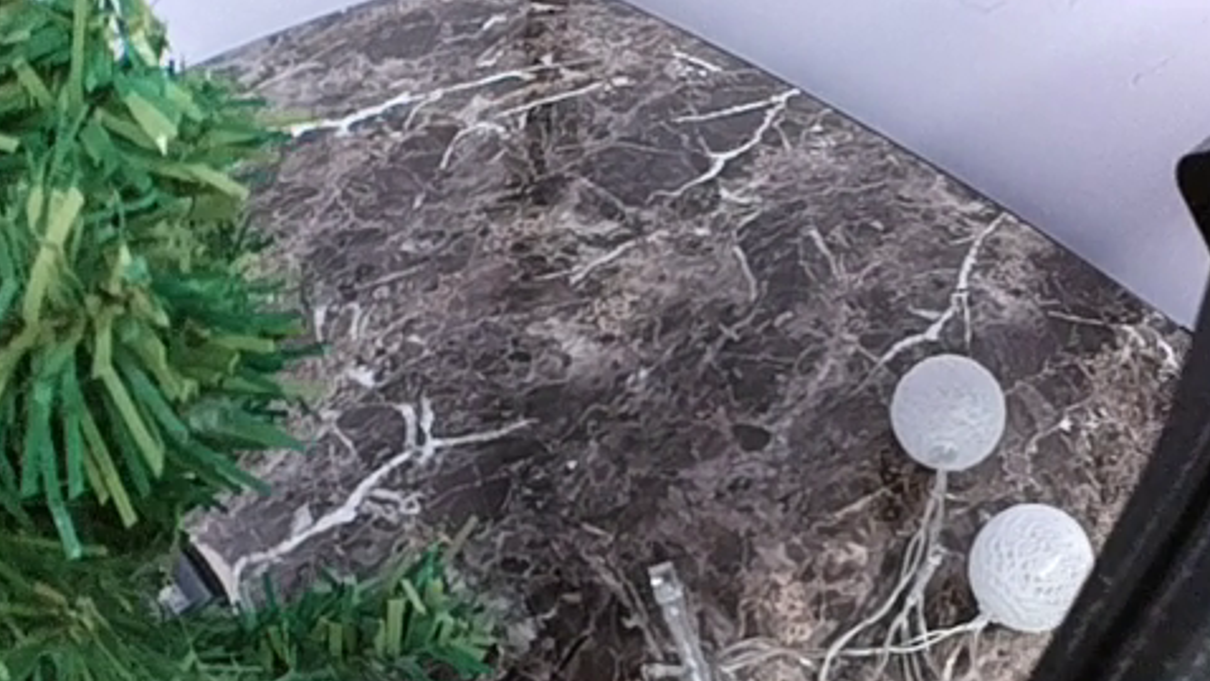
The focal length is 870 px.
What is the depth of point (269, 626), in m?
0.154
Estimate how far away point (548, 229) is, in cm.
43.4
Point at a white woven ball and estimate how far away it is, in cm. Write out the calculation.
Location: (1029, 555)
Edge pixels: (997, 620), (1057, 509)
Apparent span = sqrt((1057 - 997)**2 + (620 - 509)**2) = 126 px
Real span ~ 4.9 cm
Distance from the camera = focal length * real span / apparent span = 870 * 4.9 / 126 = 33.8 cm
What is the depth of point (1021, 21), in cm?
54.3
